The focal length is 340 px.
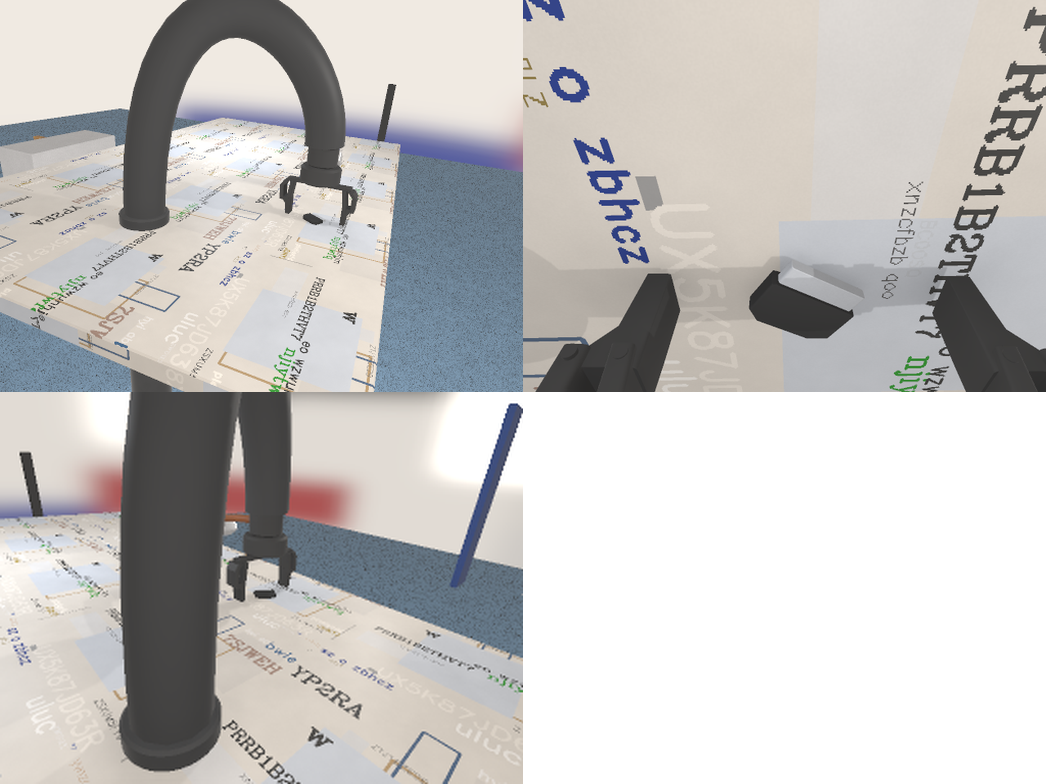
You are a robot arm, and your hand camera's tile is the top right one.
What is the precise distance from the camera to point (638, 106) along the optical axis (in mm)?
94

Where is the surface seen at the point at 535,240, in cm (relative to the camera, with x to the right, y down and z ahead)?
(-9.0, 1.6, 12.3)

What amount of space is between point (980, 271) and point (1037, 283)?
0.089 feet

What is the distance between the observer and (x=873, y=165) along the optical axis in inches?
4.19

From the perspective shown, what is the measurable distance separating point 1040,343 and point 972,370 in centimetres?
8.5

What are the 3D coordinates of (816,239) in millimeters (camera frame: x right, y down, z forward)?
(12, 16, 124)

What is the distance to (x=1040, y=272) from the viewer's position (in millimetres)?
136

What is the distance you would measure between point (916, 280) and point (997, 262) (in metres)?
0.03

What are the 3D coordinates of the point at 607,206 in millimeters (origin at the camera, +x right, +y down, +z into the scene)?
(-59, 3, 114)

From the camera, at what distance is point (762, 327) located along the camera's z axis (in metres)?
0.15

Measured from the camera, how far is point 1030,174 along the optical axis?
109 mm

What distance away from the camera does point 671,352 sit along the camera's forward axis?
0.17m

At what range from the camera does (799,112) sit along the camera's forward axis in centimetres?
9.6

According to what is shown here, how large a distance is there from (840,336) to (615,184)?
118 mm

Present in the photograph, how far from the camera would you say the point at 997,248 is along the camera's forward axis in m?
0.13

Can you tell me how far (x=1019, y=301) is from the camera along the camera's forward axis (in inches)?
5.78

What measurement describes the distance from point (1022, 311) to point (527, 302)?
0.21 meters
